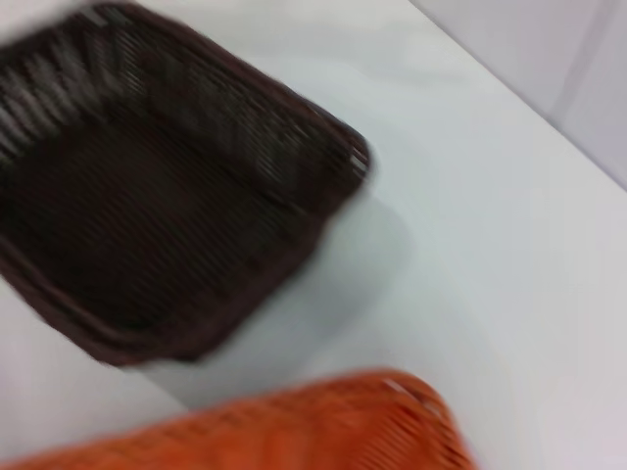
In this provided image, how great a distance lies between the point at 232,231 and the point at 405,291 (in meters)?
0.144

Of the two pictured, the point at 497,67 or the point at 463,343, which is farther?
the point at 497,67

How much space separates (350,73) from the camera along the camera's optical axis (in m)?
0.606

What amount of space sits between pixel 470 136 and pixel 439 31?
0.159 metres

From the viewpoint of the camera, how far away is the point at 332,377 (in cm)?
41.2

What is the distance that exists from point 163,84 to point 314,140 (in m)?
0.167

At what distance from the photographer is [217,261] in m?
0.455

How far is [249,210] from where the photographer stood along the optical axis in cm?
48.6

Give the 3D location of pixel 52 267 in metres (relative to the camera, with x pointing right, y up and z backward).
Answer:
(-0.201, -0.024, -0.448)

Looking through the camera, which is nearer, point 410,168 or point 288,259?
point 288,259

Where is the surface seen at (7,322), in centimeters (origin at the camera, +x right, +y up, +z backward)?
(-22.1, -6.1, -42.4)

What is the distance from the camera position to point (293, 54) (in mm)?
620

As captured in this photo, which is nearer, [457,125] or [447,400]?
[447,400]

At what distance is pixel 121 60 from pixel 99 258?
18.1 cm

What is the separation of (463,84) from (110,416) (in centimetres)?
44.5

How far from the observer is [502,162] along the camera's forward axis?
54.1cm

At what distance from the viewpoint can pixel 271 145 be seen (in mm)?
469

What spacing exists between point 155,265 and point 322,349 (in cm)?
14.2

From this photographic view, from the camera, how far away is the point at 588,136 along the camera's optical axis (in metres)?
0.543

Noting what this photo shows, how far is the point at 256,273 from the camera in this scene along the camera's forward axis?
356mm

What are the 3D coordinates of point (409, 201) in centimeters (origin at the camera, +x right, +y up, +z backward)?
(7.7, 3.0, -50.9)
